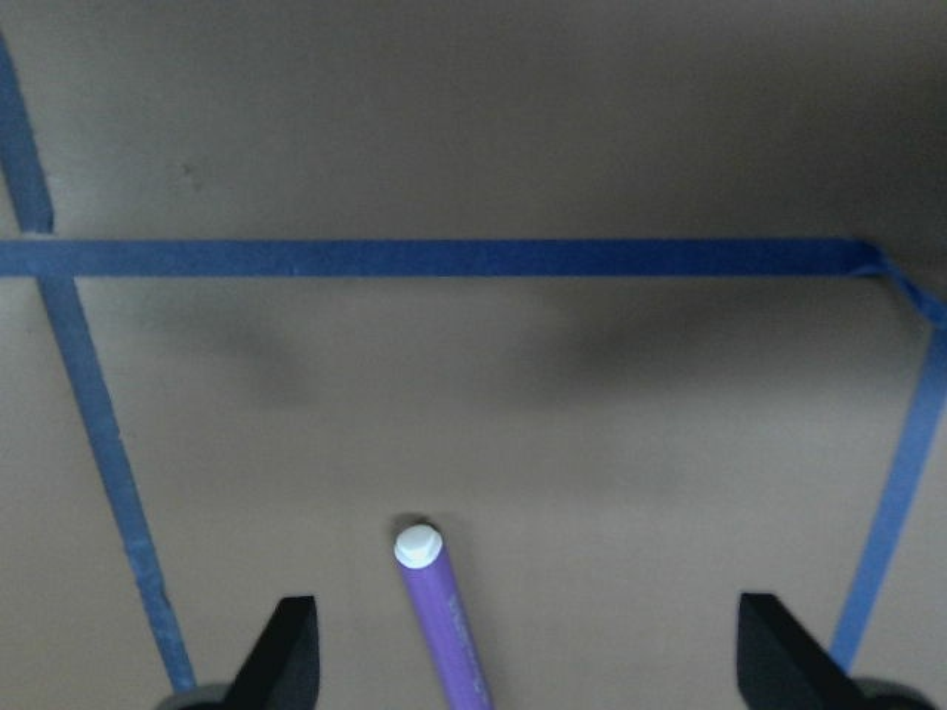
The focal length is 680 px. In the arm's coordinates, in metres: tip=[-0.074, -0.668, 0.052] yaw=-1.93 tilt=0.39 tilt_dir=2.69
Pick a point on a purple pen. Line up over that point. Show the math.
Purple pen: pixel (425, 570)
Where the gripper would land: (524, 466)
Gap right in the picture ~ -0.030 m
Gap up in the picture ~ -0.031 m
Picture right, in the arm's axes = (cos(yaw), sin(yaw)) = (cos(-1.93), sin(-1.93)) = (-0.352, -0.936)
Picture up, in the arm's axes = (-sin(yaw), cos(yaw)) = (0.936, -0.352)
Move = gap right * picture right + gap up * picture up = -0.030 * (-0.352, -0.936) + (-0.031) * (0.936, -0.352) = (-0.018, 0.039) m
Target = tip + move = (-0.074, -0.668) + (-0.018, 0.039) = (-0.092, -0.629) m
Distance to move = sqrt((-0.018)**2 + 0.039**2) = 0.043 m
Lined up already (within 0.02 m)? 0.043 >= 0.02, so no
